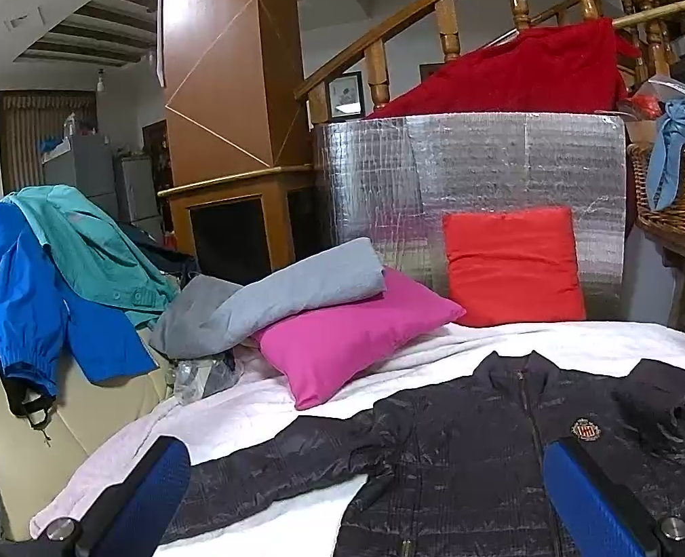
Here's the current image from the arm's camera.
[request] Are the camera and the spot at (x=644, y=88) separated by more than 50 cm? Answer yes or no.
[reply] Yes
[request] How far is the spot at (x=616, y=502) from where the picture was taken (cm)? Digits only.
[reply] 6.8
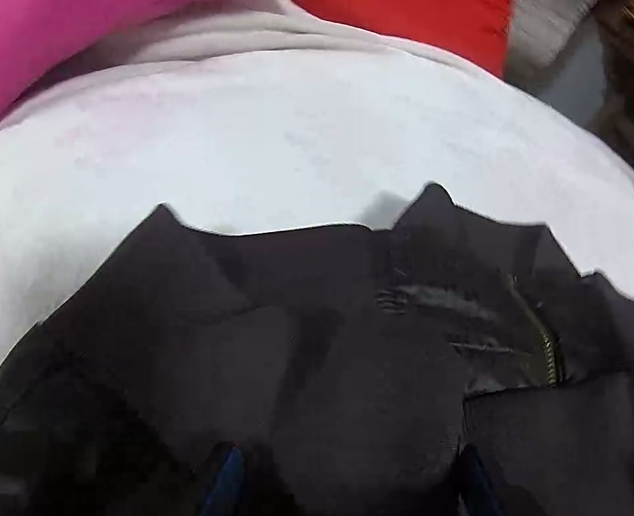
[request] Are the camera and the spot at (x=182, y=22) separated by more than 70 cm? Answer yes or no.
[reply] No
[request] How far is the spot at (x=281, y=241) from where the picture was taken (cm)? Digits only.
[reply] 18.5
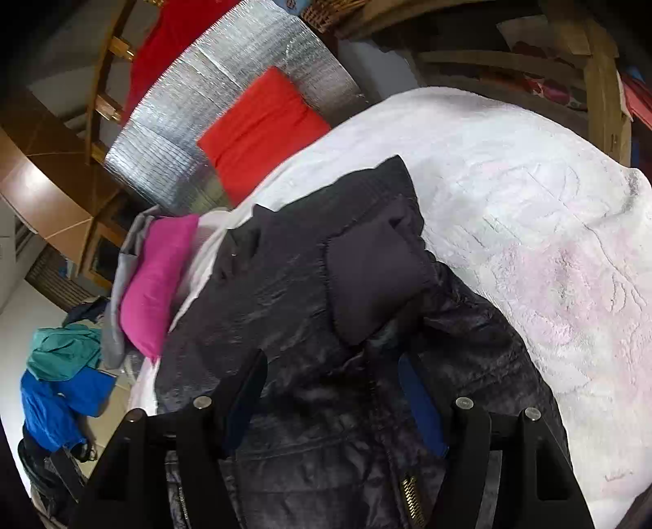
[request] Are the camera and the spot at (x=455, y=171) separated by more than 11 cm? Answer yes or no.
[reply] Yes
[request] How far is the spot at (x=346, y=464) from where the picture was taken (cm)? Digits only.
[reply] 14.1
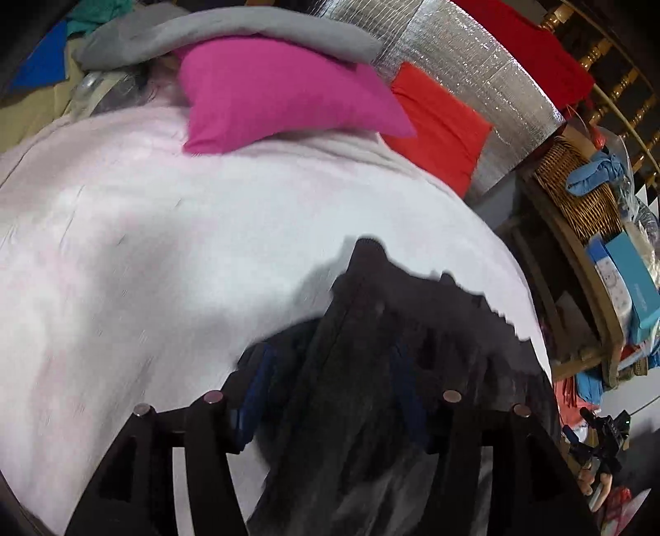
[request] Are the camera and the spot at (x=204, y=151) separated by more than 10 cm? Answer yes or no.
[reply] Yes
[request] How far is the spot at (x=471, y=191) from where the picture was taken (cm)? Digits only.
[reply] 91.0
